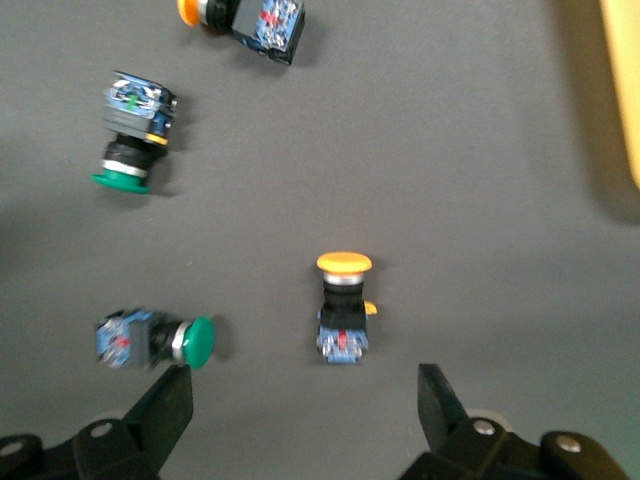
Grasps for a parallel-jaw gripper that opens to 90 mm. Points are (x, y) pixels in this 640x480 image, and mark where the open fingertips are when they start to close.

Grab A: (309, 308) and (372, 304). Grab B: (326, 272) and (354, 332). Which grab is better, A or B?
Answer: A

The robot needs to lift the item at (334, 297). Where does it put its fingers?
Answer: [[304, 301], [377, 302]]

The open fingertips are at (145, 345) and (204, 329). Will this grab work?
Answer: No

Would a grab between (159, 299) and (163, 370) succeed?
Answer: Yes

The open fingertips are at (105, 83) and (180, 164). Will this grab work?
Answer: Yes

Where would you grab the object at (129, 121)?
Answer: [[130, 196], [156, 77]]

